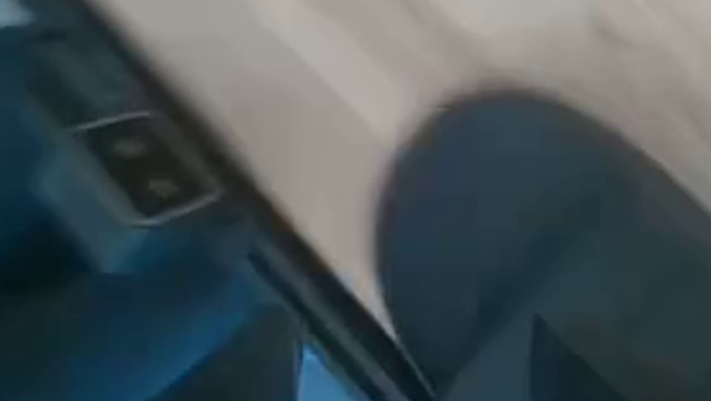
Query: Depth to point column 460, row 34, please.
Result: 26.7 cm
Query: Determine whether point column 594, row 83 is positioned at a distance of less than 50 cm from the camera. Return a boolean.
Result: true
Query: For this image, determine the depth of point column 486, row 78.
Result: 26.8 cm
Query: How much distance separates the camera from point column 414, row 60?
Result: 27.7 cm
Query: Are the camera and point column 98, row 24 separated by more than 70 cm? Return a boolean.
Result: false
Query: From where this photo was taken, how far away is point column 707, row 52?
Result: 23.8 cm
